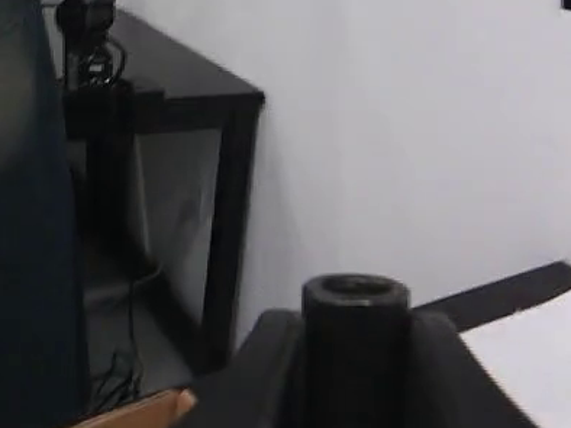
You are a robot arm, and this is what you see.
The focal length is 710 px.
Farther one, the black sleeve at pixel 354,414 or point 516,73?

My answer is point 516,73.

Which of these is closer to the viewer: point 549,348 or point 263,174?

Point 549,348, I think.

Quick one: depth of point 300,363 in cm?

Maybe 10.8 cm.

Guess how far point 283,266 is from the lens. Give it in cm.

Approximately 148.4 cm.

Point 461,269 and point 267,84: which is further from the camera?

point 267,84

